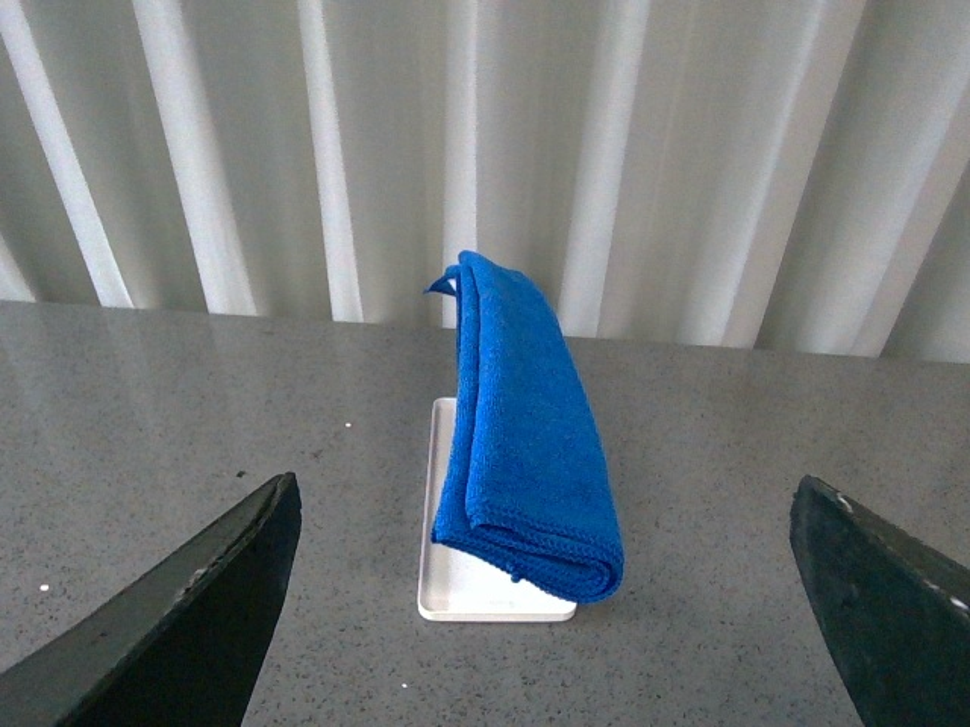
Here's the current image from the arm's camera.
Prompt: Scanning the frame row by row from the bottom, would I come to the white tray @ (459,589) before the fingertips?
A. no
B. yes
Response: B

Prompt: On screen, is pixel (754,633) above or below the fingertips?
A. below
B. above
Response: A

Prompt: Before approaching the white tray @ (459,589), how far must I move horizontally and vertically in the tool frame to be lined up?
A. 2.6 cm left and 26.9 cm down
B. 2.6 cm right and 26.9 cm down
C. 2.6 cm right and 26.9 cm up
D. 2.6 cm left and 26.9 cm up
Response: A

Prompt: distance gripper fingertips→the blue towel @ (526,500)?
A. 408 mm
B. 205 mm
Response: B

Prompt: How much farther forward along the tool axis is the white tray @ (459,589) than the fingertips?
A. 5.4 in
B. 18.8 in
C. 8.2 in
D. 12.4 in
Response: C

